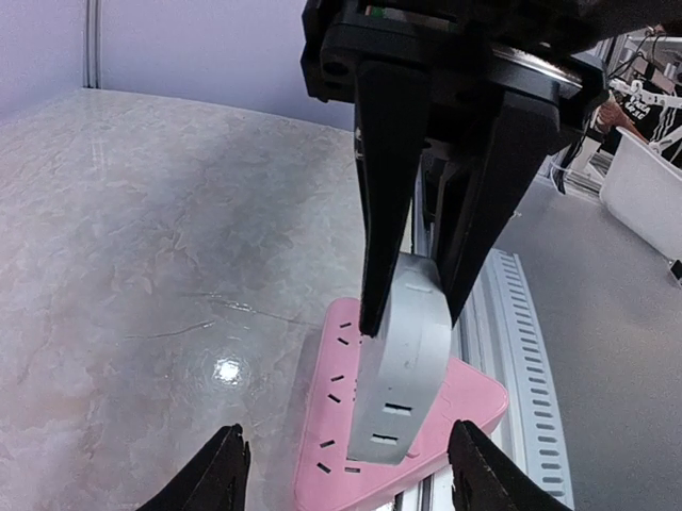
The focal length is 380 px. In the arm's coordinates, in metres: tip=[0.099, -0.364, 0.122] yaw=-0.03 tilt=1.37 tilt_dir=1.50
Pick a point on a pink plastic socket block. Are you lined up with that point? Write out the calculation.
Pink plastic socket block: at (333, 483)
Spot straight below the gripper: (347, 442)
Offset right in the image ≈ 0.010 m (measured in the arm's xy plane; from this camera angle, the point appears left of the landing spot)
Offset up in the image ≈ 0.014 m (measured in the arm's xy plane; from this camera angle, the point appears below the landing spot)
Image right, in the arm's axes = (cos(yaw), sin(yaw)) = (cos(-0.03), sin(-0.03)) = (1.000, -0.030)
Image up, in the arm's axes = (-sin(yaw), cos(yaw)) = (0.030, 1.000)
Move = offset right × image right + offset up × image up = 0.010 × (1.000, -0.030) + 0.014 × (0.030, 1.000) = (0.010, 0.014) m
New position = tip + move = (0.099, -0.364) + (0.010, 0.014) = (0.109, -0.350) m
Distance to move = √(0.010² + 0.014²) = 0.017 m
Lined up (within 0.02 m)? 0.017 < 0.02, so yes
